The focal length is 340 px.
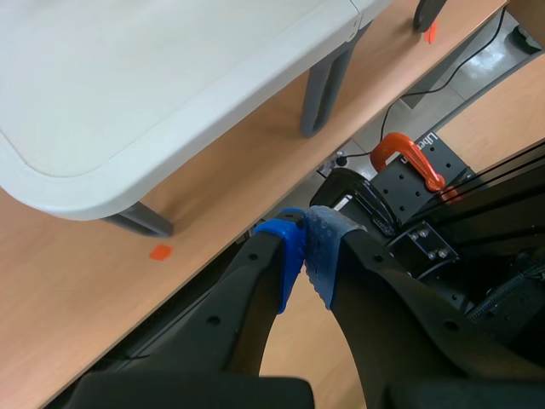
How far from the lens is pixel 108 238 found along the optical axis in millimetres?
429

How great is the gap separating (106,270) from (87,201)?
9.62 inches

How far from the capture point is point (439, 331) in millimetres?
65

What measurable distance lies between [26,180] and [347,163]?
107.1 centimetres

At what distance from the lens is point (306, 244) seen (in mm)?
131

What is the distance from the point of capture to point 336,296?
11.1 cm

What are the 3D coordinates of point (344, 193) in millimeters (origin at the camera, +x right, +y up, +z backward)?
(91, 23, -441)

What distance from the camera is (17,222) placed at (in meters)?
0.430

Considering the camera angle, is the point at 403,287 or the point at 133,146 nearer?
the point at 403,287

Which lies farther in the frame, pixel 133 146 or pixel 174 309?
pixel 174 309

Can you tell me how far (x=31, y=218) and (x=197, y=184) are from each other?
0.221 metres

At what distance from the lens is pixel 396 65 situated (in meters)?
0.497

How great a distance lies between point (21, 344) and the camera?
400 mm

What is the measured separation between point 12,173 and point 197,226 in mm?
243

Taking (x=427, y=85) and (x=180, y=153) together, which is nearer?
(x=180, y=153)

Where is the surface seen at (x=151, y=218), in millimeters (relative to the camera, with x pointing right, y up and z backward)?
(-123, -8, -332)

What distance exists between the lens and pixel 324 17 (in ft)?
0.803

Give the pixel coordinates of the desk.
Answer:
(129, 102)
